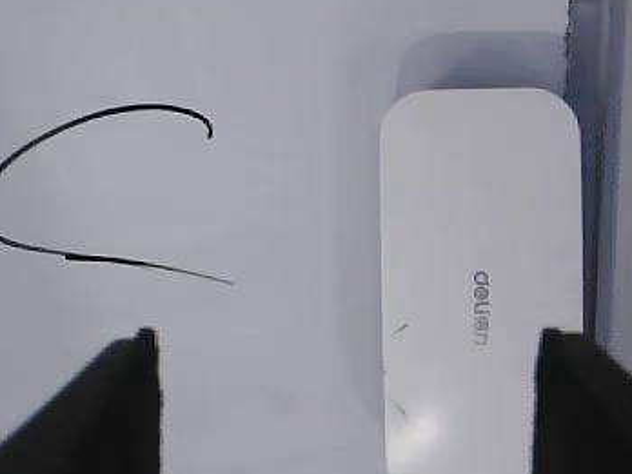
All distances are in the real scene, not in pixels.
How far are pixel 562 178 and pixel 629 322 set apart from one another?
7.2 cm

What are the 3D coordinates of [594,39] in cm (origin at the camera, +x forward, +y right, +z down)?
(28.5, 9.0, -6.4)

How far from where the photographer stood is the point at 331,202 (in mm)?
303

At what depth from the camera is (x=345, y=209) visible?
0.30 meters

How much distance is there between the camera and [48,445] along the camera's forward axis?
90 mm

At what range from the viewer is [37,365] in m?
0.33

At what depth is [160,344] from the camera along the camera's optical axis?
1.044 feet

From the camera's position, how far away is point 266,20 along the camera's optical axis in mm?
297

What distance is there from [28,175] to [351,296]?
121 mm

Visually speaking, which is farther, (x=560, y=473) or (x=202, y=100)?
(x=202, y=100)

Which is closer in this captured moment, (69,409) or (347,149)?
(69,409)

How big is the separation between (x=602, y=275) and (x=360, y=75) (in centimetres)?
10.8

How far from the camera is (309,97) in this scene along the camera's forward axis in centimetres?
29.9

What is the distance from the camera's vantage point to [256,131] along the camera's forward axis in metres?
0.30

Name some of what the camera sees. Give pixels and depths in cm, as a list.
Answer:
- eraser (480, 286): 27.1 cm

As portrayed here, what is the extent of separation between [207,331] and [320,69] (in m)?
0.10

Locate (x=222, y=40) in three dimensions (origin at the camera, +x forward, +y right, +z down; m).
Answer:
(0.300, -0.032, -0.066)
